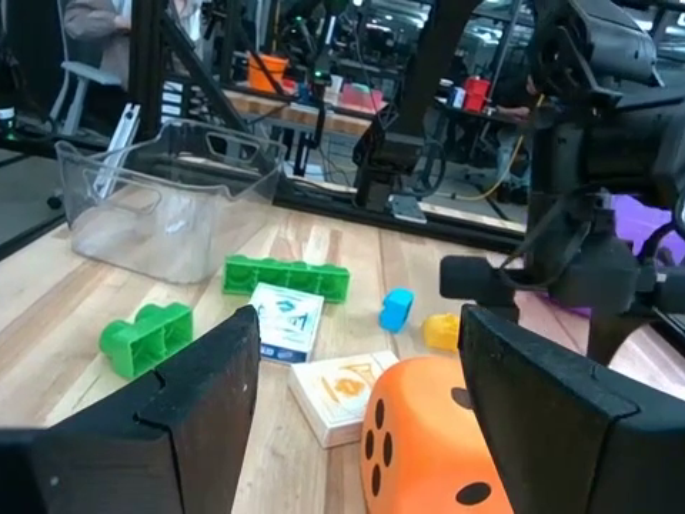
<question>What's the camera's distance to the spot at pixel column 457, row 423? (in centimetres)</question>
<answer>24.1 cm</answer>
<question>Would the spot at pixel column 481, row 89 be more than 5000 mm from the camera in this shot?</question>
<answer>no</answer>
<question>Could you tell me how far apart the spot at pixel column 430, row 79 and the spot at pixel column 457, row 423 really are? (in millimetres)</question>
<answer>474 mm</answer>
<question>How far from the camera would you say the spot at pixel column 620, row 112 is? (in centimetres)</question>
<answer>29.4 cm</answer>
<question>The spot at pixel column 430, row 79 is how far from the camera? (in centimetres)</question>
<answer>59.4 cm</answer>
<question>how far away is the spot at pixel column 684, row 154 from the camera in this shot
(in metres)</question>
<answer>0.261 m</answer>
